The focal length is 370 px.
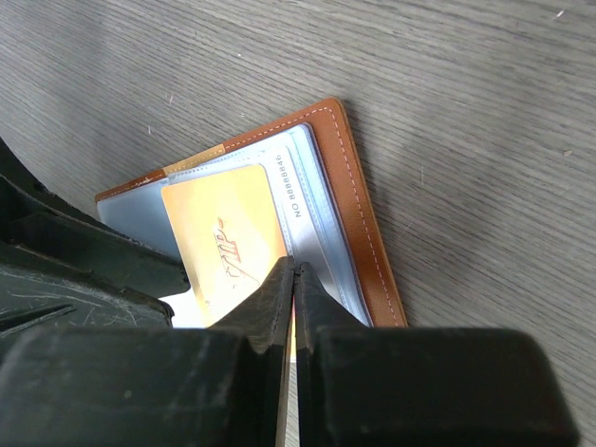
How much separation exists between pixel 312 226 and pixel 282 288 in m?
0.04

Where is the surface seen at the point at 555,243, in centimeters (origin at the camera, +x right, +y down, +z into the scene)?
(7.8, 0.6, 11.0)

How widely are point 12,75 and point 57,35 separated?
6.1 cm

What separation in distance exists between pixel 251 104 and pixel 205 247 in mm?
65

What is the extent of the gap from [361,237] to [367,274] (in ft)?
0.05

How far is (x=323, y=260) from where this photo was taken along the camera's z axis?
0.14 meters

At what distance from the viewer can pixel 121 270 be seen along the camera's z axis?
6.88 inches

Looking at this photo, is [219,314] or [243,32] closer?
[243,32]

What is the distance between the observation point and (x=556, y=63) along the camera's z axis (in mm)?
100

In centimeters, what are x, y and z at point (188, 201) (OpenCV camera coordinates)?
(-4.9, -1.0, 16.5)

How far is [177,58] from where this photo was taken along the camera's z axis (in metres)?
0.17

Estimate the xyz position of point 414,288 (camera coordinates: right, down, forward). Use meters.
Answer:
(0.043, 0.024, 0.137)

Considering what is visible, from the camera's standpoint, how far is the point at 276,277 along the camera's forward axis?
121 millimetres

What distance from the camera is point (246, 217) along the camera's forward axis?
0.15 metres

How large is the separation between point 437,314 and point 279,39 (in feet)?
0.39

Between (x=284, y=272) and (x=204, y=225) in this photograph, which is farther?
(x=204, y=225)

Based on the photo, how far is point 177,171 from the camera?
173 mm

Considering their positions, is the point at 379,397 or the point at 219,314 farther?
the point at 219,314

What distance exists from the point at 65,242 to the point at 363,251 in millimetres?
133

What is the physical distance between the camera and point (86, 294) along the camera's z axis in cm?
13.9

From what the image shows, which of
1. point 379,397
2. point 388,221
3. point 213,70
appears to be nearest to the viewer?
point 379,397

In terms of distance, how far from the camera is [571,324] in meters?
0.11

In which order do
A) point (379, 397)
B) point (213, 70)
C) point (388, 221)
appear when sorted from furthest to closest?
point (213, 70)
point (388, 221)
point (379, 397)
